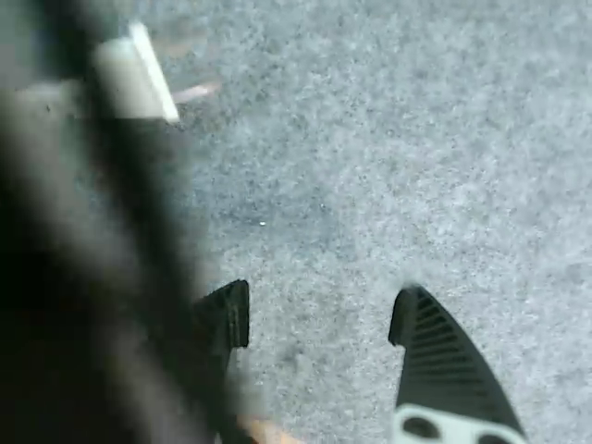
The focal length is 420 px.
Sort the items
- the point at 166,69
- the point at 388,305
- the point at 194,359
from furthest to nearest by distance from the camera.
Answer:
1. the point at 388,305
2. the point at 166,69
3. the point at 194,359

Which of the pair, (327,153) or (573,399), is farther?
(573,399)

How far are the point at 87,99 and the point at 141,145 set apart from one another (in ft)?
0.069

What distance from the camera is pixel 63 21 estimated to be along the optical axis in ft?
0.409

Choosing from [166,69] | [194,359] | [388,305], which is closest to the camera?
[194,359]

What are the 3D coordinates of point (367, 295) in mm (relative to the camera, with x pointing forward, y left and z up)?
(157, -29, -29)

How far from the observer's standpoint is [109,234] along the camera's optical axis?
0.478 ft

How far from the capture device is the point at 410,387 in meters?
0.086

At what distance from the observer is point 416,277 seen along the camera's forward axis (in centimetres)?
15.6

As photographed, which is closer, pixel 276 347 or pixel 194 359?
pixel 194 359

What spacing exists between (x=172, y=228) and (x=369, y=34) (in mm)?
90

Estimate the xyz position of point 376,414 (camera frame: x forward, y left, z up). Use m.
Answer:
(0.174, -0.036, -0.081)

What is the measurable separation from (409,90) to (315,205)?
48 millimetres

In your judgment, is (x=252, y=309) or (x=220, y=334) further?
(x=252, y=309)

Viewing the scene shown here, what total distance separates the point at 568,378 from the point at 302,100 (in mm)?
156

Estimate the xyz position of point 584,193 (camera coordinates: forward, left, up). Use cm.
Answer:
(14.8, -10.4, 0.9)

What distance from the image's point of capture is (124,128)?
0.135 m

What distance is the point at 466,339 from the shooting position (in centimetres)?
9.9

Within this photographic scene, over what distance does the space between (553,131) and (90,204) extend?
0.517ft

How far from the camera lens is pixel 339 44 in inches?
5.13

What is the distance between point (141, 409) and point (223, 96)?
92 millimetres

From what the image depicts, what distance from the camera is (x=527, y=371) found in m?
0.170

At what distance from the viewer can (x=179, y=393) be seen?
3.35 inches
